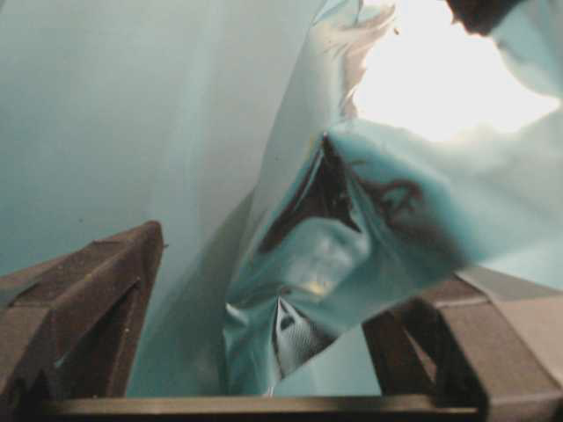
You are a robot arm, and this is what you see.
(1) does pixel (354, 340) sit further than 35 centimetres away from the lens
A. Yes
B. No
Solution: B
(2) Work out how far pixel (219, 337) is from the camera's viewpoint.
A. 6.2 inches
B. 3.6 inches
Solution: A
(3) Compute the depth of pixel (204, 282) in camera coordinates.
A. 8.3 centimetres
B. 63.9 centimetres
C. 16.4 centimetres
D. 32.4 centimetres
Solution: C
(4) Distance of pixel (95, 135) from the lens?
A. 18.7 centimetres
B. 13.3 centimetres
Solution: A
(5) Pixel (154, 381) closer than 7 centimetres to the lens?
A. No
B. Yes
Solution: A
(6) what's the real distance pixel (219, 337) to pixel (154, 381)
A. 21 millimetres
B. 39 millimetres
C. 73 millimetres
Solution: A
